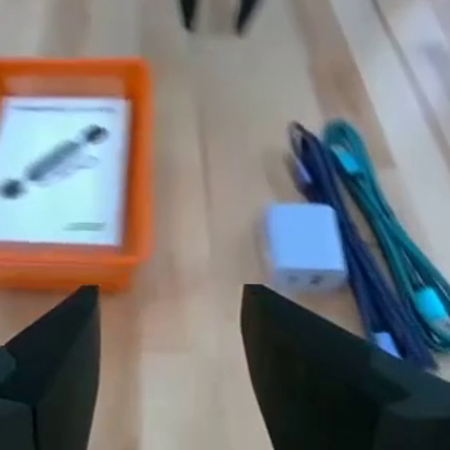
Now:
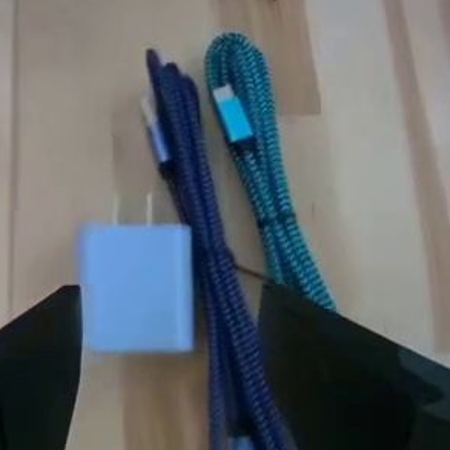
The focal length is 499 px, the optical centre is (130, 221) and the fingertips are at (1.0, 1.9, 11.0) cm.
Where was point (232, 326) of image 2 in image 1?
[367, 265]
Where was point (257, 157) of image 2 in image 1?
[365, 182]
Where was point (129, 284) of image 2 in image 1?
[303, 235]
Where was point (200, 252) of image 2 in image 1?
[342, 224]
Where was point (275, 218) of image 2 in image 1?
[383, 214]
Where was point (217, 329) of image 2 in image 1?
[357, 268]
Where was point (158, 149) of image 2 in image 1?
[304, 175]
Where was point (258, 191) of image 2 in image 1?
[369, 198]
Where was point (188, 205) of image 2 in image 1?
[330, 201]
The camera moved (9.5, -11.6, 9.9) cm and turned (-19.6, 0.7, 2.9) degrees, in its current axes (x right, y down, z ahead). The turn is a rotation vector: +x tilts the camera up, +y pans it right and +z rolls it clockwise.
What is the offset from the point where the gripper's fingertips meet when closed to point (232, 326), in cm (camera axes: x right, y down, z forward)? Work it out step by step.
In image 1: (367, 265)
Lens distortion: small
Corrected for the turn = (367, 265) rotated by (19.6, -0.7, -2.9) degrees = (365, 79)
Parallax in y = 79 - 326 = -247 px
Pixels from centre = 79 - 221 = -142 px
Depth = (focal length × move down - pixels from centre × move ahead) / parallax = (499 × (-11.6) - (-142) × 9.9) / (-247) = (-5788.4 - (-1405.8)) / (-247) = -4382.6 / (-247) = 17.7 cm
Right of the camera = (x - centre x) × depth / focal length = (232 - 130) × 17.7 / 499 = 3.6 cm
Down from the camera = (y - centre y) × depth / focal length = (326 - 221) × 17.7 / 499 = 3.7 cm
From the fingertips = (right, down, depth) - fingertips = (3.6, 3.7, 17.7) - (1.0, 1.9, 11.0) = (2.6, 1.8, 6.7) cm
Between the fingers? no
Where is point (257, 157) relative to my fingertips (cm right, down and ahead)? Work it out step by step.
In image 1: (365, 182)
Lens distortion: small
Corrected for the turn = (365, 182) rotated by (19.6, -0.7, -2.9) degrees = (373, -14)
Parallax in y = -14 - 157 = -171 px
Pixels from centre = -14 - 221 = -235 px
Depth = (focal length × move down - pixels from centre × move ahead) / parallax = (499 × (-11.6) - (-235) × 9.9) / (-171) = (-5788.4 - (-2326.5)) / (-171) = -3461.9 / (-171) = 20.2 cm
Right of the camera = (x - centre x) × depth / focal length = (257 - 130) × 20.2 / 499 = 5.1 cm
Down from the camera = (y - centre y) × depth / focal length = (157 - 221) × 20.2 / 499 = -2.6 cm
From the fingertips = (right, down, depth) - fingertips = (5.1, -2.6, 20.2) - (1.0, 1.9, 11.0) = (4.1, -4.5, 9.2) cm
Between the fingers? no
